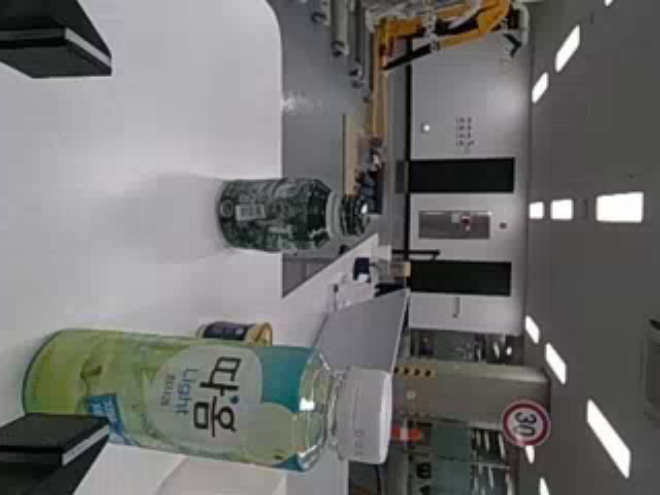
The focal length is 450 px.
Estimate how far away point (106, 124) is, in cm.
27.3
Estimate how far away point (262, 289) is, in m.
0.523
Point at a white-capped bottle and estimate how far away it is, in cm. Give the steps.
Location: (190, 397)
Opposite edges: (203, 455), (214, 340)
Apparent size = sqrt((214 - 203)^2 + (455 - 340)^2) = 116 px
Real size ≈ 5.1 cm
Depth = focal length * real size / apparent size = 450 * 5.1 / 116 = 19.8 cm
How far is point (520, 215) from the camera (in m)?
7.798
